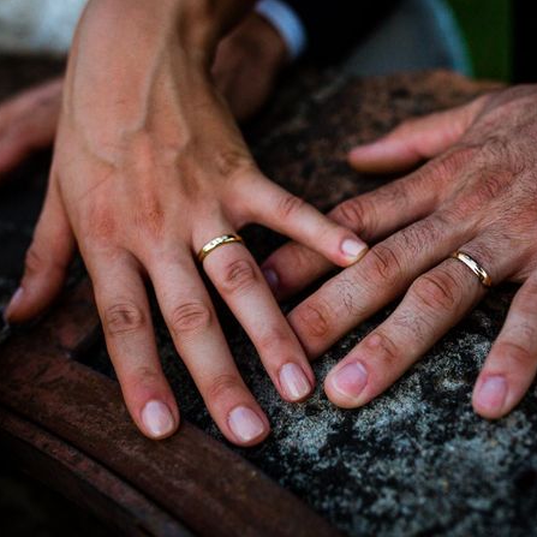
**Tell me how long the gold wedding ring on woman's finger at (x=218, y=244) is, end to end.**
0.019 m

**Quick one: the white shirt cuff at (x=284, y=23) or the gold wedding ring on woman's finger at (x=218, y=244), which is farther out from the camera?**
the white shirt cuff

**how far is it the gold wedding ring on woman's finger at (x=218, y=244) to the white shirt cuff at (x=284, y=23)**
0.207 m

